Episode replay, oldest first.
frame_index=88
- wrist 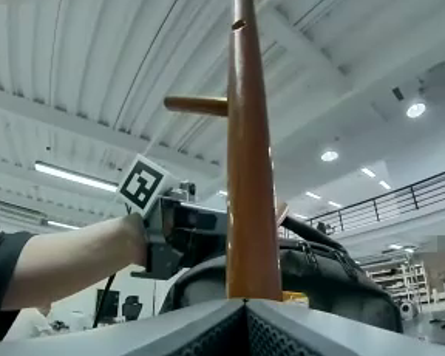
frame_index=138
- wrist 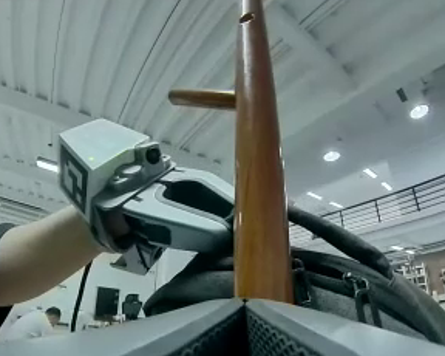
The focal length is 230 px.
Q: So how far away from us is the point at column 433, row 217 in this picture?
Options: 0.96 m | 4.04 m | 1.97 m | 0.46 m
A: 4.04 m
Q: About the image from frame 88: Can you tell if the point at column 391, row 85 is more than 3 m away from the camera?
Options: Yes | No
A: No
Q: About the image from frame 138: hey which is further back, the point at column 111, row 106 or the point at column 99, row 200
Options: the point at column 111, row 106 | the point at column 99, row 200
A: the point at column 111, row 106
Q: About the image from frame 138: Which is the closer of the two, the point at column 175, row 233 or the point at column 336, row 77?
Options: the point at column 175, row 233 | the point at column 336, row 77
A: the point at column 175, row 233
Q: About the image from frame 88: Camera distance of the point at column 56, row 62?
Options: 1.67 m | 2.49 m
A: 1.67 m
